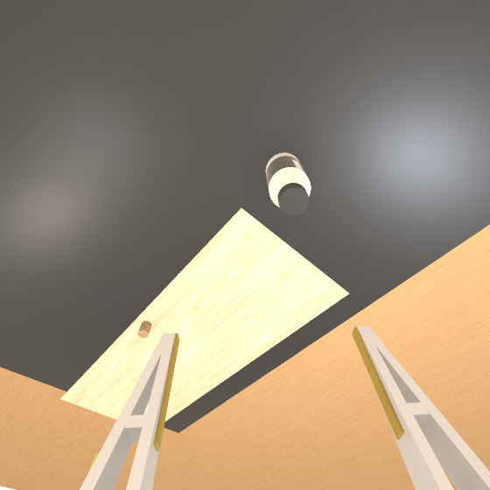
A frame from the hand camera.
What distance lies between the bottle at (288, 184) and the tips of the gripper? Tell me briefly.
About 20.6 cm from the bottle at (288, 184).

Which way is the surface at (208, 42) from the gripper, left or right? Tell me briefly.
Easy: left.

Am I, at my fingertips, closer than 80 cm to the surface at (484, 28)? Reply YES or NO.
YES

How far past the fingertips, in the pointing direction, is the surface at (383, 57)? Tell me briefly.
I'd say 28.5 cm.

